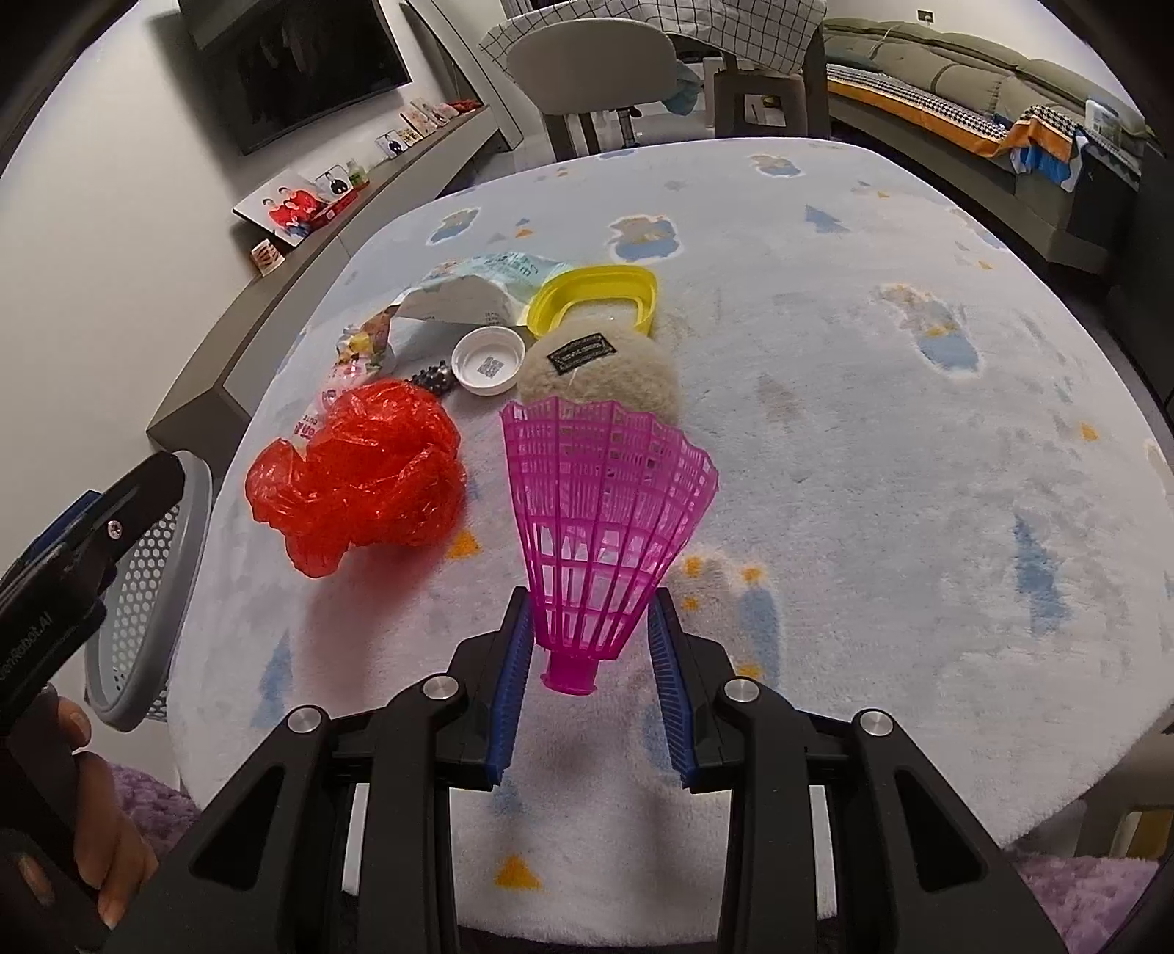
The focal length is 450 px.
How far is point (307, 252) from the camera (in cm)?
77.5
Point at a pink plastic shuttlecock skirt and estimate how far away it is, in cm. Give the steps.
Pixel: (609, 488)
Opposite edges: (523, 552), (693, 529)
Size in the image = √((693 - 523)² + (552 - 529)²) = 172 px
Physical size ≈ 4.1 cm
Distance = focal length · physical size / size in the image = 450 · 4.1 / 172 = 10.7 cm
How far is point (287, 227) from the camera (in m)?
0.838
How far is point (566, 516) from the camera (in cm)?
10.1
